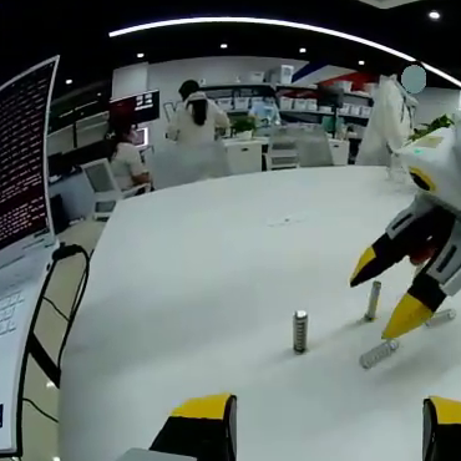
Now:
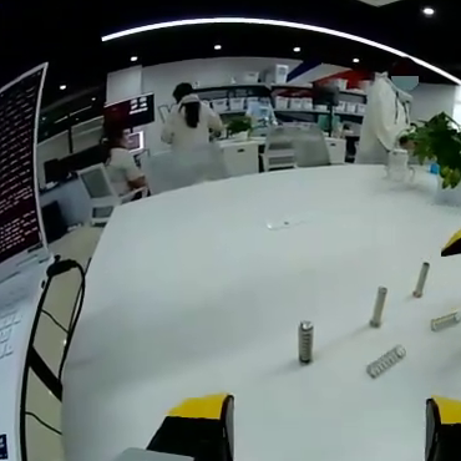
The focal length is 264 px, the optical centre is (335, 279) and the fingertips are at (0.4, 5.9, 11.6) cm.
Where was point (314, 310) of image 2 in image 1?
[309, 303]
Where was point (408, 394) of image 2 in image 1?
[400, 387]
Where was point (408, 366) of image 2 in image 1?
[400, 360]
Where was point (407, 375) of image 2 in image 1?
[399, 368]
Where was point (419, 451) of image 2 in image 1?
[416, 451]
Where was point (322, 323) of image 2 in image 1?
[316, 314]
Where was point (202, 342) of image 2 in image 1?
[201, 330]
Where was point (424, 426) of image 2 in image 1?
[421, 426]
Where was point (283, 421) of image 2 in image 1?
[277, 409]
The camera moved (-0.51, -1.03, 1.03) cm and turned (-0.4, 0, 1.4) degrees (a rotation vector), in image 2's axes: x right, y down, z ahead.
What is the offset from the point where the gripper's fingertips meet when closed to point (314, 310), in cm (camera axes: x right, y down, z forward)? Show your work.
Same point in image 1: (309, 303)
Lens distortion: small
With the camera's turn undone = (309, 303) rotated by (0.4, 0, -1.4) degrees = (310, 302)
Shift in y = 302 − 310 = -8 px, too small to triangulate
Depth ≈ 36.4 cm
Right of the camera ≈ -2.8 cm
Down from the camera ≈ 4.4 cm
Offset = (right, down, depth) − fingertips = (-2.8, 4.4, 36.4) − (0.4, 5.9, 11.6) = (-3.2, -1.5, 24.8) cm
Is that point where the fingertips would close? no
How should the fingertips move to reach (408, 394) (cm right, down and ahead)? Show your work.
Same point in image 1: (400, 387)
Lens distortion: too large to triangulate
Depth ≈ 25.9 cm
Right of the camera ≈ 7.9 cm
Down from the camera ≈ 12.4 cm
Offset = (right, down, depth) − fingertips = (7.9, 12.4, 25.9) − (0.4, 5.9, 11.6) = (7.5, 6.5, 14.3) cm
Is that point where the fingertips would close? no
